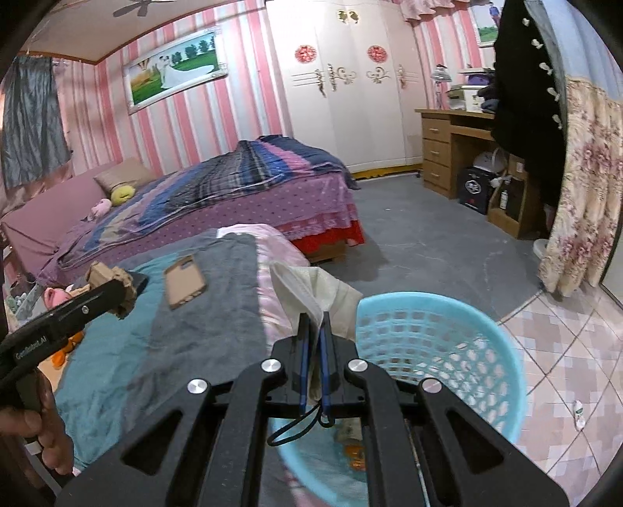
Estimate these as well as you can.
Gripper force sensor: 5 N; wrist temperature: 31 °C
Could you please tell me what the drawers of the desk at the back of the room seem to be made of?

Wood or wood-look board

camera-to-light blue plastic basket seen at 487,343 minus camera-to-spot seen at 312,291, in centimeters? Roughly is fine. Number only.

7

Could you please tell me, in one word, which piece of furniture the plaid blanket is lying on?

Bed

the surface at 199,361 or the surface at 282,71 nearer to camera

surface at 199,361

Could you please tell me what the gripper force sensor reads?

5 N

Tell me which of the surface at 164,264 and the surface at 355,150 is more distant from the lens.

surface at 355,150

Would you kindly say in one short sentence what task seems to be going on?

A pale cloth is being placed into or taken out of a laundry basket.

The surface at 454,273 or the surface at 340,393, farther from camera?

surface at 454,273

